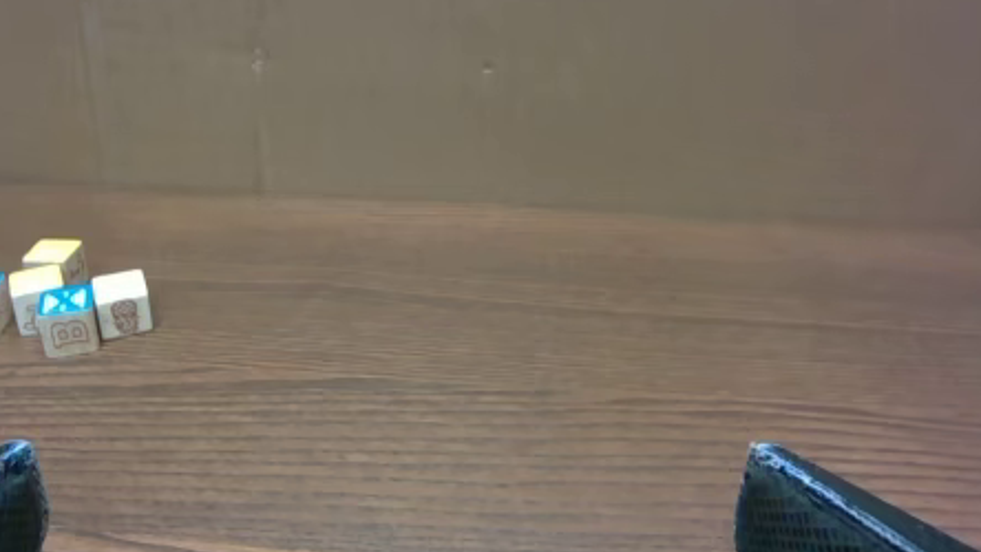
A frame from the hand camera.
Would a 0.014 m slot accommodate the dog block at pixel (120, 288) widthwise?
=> no
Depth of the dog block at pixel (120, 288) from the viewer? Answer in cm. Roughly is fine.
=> 44 cm
